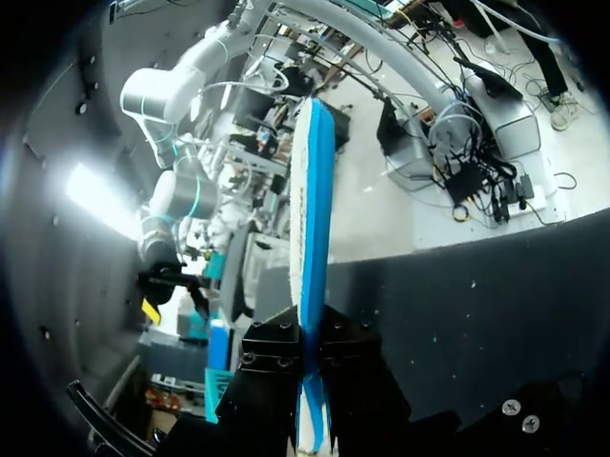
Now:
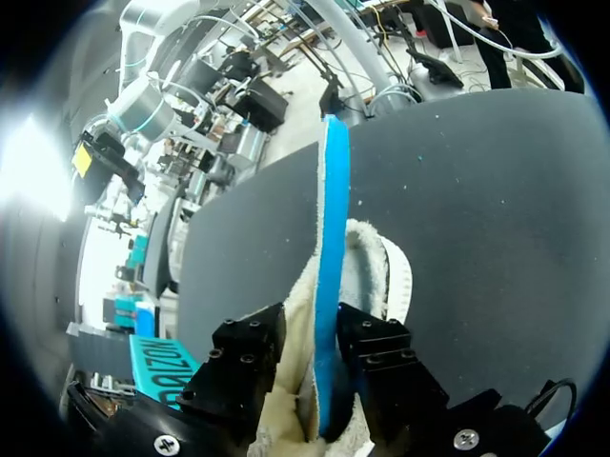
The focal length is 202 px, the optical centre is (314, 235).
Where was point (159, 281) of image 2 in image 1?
[235, 306]
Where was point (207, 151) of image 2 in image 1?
[276, 174]
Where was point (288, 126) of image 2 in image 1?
[354, 143]
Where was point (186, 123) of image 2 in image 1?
[250, 149]
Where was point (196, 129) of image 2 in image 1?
[261, 155]
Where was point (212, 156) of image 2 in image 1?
[282, 178]
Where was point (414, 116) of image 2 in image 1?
[450, 274]
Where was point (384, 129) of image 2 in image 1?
[416, 283]
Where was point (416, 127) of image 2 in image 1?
[448, 293]
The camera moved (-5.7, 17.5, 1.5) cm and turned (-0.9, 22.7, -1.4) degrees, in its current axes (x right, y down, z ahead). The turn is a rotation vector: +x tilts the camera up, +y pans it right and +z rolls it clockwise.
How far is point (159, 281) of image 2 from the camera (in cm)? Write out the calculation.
In image 1: (235, 306)
Lens distortion: too large to triangulate
Estimated depth ≈ 86.3 cm
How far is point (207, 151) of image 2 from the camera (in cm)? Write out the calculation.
In image 1: (276, 174)
Lens distortion: too large to triangulate
Estimated depth ≈ 195.8 cm
